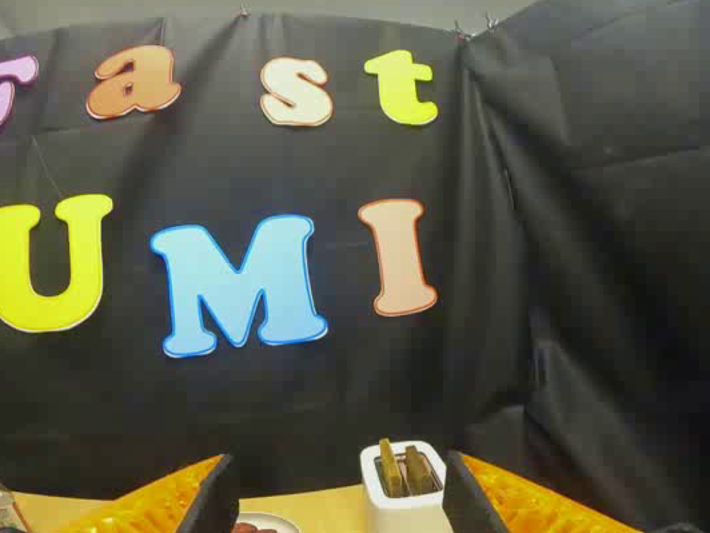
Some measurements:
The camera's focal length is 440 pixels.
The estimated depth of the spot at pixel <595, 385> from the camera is 922 mm.
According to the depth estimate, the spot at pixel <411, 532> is 481 mm from the camera.
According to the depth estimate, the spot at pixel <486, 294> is 1151 mm from the camera.
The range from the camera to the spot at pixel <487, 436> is 1039 mm.
